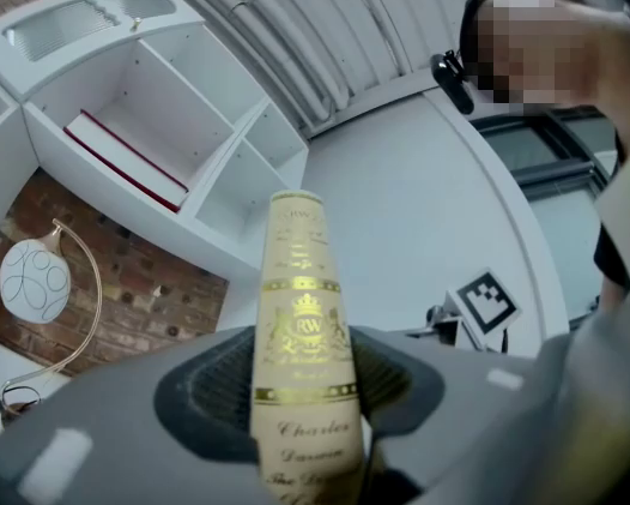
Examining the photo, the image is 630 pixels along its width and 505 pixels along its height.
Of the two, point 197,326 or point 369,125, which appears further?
point 369,125

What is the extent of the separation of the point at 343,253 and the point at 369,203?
30.0 cm

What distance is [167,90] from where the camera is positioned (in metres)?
0.282

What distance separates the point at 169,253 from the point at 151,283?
115 millimetres

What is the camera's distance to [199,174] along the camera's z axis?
1.275 feet

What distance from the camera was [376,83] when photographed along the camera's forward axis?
46.25 inches

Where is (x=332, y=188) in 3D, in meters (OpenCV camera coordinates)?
(0.114, -0.399, 1.095)

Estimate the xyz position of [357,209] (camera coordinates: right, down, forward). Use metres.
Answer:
(0.224, -0.223, 0.919)

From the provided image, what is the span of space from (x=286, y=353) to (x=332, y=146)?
154.6cm

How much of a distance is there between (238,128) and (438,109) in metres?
1.277

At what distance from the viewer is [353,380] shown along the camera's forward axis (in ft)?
0.316

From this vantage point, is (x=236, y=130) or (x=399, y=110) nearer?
(x=236, y=130)

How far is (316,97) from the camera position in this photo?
1.030 metres

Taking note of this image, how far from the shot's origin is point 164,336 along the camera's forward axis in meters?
0.442

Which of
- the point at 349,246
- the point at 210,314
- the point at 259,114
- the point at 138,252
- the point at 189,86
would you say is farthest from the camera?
the point at 349,246

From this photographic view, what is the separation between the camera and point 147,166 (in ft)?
0.765

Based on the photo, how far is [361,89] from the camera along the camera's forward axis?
1.233m

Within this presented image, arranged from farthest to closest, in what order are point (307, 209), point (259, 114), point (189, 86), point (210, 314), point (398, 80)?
1. point (398, 80)
2. point (210, 314)
3. point (259, 114)
4. point (189, 86)
5. point (307, 209)

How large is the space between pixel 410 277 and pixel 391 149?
808mm

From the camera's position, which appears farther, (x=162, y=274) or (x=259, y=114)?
(x=259, y=114)

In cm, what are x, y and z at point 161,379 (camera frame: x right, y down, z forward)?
(-5.2, 4.6, 4.3)

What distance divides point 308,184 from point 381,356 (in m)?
1.296

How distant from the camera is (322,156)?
4.378 ft
